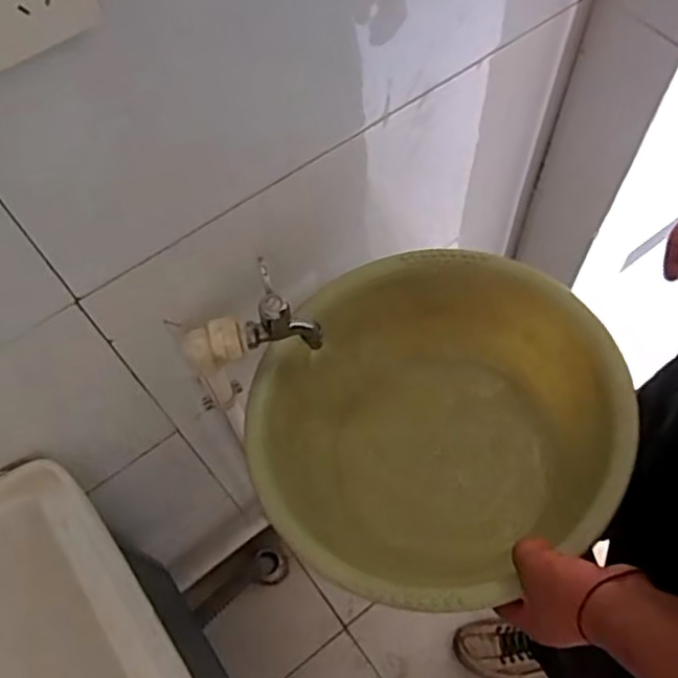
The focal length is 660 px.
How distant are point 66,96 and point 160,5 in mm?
79

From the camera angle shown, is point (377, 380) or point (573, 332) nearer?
point (573, 332)

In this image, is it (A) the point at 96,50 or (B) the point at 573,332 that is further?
(B) the point at 573,332

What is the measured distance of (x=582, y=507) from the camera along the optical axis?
0.684 metres

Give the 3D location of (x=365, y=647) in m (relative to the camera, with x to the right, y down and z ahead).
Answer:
(0.049, 0.568, 1.213)

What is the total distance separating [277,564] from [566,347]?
0.814 meters

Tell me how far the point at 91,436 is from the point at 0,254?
26.6 cm

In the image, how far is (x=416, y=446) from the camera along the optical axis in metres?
0.734

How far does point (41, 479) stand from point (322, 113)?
426mm

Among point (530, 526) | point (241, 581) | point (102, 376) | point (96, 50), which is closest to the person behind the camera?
point (96, 50)

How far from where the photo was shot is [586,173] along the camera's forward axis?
0.869 metres

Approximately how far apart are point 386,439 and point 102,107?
0.458 m

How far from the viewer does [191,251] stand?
22.58 inches

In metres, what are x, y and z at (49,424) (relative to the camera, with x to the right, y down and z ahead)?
(-0.270, 0.080, 0.614)

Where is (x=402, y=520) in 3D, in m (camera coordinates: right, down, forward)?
(0.067, 0.193, 0.699)

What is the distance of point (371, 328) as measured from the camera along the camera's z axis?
2.471 ft

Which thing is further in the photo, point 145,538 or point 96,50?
point 145,538

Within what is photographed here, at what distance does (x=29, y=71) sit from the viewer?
14.39 inches

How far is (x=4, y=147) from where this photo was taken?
0.397 metres

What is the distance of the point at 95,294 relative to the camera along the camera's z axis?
0.539 meters

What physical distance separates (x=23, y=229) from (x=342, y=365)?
1.252ft

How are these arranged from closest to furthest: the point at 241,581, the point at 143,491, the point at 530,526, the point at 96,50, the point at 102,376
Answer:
the point at 96,50 → the point at 102,376 → the point at 530,526 → the point at 143,491 → the point at 241,581

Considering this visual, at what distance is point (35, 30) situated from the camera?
0.351 metres
